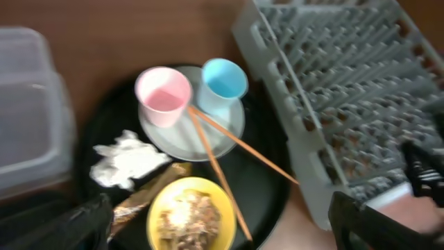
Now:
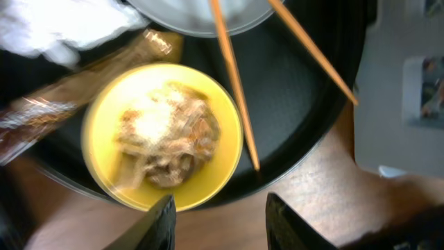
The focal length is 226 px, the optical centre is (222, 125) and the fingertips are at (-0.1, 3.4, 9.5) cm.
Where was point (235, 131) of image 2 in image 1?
[230, 213]
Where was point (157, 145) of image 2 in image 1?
[184, 228]
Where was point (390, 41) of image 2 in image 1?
[299, 146]
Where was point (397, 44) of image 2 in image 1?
[303, 147]
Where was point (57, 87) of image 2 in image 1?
[130, 199]
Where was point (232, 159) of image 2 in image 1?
[230, 232]
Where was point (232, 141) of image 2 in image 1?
[229, 220]
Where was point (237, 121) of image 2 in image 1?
[230, 206]
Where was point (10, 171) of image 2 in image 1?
out of view
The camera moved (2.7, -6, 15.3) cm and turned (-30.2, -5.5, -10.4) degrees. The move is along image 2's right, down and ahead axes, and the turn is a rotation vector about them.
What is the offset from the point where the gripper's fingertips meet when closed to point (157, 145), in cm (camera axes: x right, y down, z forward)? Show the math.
Same point in image 1: (184, 228)
Lens distortion: small
Corrected for the turn = (184, 228) rotated by (30.2, 5.5, 10.4) degrees = (203, 97)
Shift in y = 97 - 145 = -48 px
Pixels from centre = 97 - 125 = -28 px
Depth = (focal length * move down - pixels from centre * move ahead) / shift = (226 * (-6) - (-28) * 15.3) / (-48) = (-1356 - (-428.4)) / (-48) = -927.6 / (-48) = 19.3 cm
Right of the camera = (x - centre x) * depth / focal length = (157 - 222) * 19.3 / 226 = -5.6 cm
Down from the camera = (y - centre y) * depth / focal length = (145 - 125) * 19.3 / 226 = 1.7 cm
From the fingertips = (right, down, depth) - fingertips = (-5.6, 1.7, 19.3) - (-0.1, 3.4, 9.5) = (-5.5, -1.7, 9.8) cm
Between the fingers? no
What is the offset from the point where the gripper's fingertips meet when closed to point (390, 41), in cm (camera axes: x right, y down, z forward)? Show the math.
Same point in image 1: (299, 146)
Lens distortion: small
Corrected for the turn = (299, 146) rotated by (30.2, 5.5, 10.4) degrees = (338, 38)
Shift in x = 338 - 390 = -52 px
Pixels from centre = 338 - 222 = 116 px
Depth = (focal length * move right - pixels from centre * move ahead) / shift = (226 * 2.7 - 116 * 15.3) / (-52) = (610.2 - 1774.8) / (-52) = -1164.6 / (-52) = 22.4 cm
Right of the camera ≈ 16.9 cm
Down from the camera ≈ -8.4 cm
From the fingertips = (right, down, depth) - fingertips = (16.9, -8.4, 22.4) - (-0.1, 3.4, 9.5) = (17.0, -11.8, 12.9) cm
Between the fingers? no
